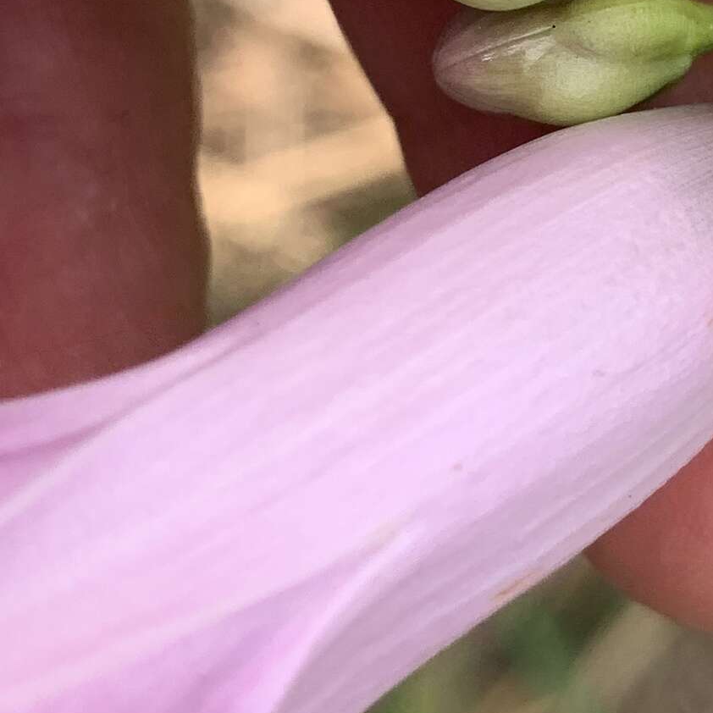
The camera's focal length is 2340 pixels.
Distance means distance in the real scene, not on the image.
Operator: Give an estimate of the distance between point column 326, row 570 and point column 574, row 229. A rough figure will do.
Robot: Roughly 2 cm.
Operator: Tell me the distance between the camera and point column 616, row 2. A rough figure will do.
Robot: 12 cm.
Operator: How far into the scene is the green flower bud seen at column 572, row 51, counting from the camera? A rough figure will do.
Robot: 12 cm or so.
